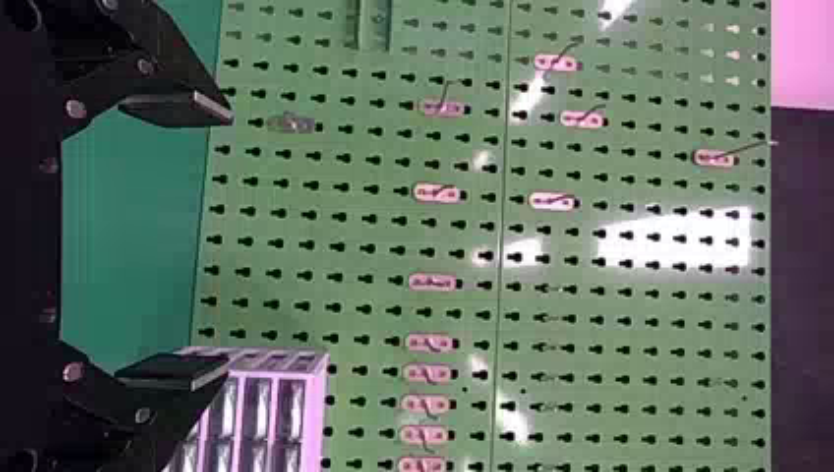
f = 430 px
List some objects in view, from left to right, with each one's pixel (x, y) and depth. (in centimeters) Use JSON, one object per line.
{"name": "pink drawer organizer", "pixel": [268, 415], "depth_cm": 52.0}
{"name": "pink pegboard hook", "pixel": [414, 372], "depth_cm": 68.9}
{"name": "pink pegboard hook", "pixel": [416, 343], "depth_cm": 69.4}
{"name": "pink pegboard hook", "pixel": [417, 282], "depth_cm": 70.3}
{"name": "pink pegboard hook", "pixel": [421, 191], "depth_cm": 70.6}
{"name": "pink pegboard hook", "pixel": [421, 435], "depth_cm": 68.2}
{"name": "pink pegboard hook", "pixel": [433, 406], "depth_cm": 68.6}
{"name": "pink pegboard hook", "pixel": [441, 109], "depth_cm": 72.0}
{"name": "green pegboard", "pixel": [502, 236], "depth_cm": 71.3}
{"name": "pink pegboard hook", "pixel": [541, 201], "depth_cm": 72.2}
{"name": "pink pegboard hook", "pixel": [561, 61], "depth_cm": 74.2}
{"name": "pink pegboard hook", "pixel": [591, 118], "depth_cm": 73.9}
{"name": "pink pegboard hook", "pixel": [707, 158], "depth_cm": 74.7}

